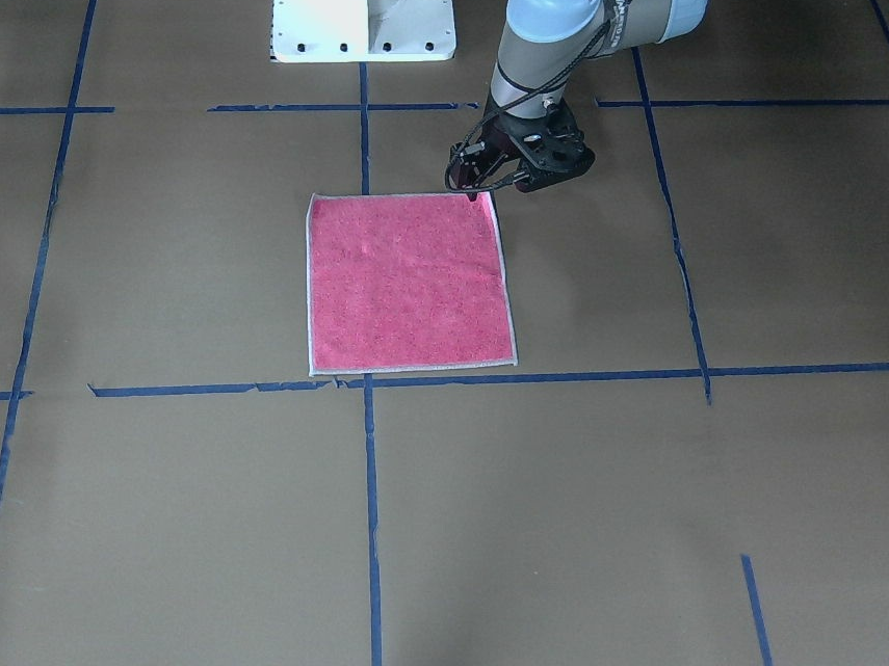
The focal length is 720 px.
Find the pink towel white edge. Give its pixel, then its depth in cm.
(397, 283), 88.6 cm
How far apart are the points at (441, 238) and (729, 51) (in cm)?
54.4
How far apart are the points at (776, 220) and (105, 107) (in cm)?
91.2
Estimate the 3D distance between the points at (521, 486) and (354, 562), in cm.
19.7
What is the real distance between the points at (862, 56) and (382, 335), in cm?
84.5
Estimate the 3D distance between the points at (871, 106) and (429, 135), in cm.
64.4
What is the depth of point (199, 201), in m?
0.924
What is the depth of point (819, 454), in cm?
82.0
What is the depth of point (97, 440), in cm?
79.3
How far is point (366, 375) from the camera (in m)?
0.836
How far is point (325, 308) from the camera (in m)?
0.873
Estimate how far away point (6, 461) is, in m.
0.781
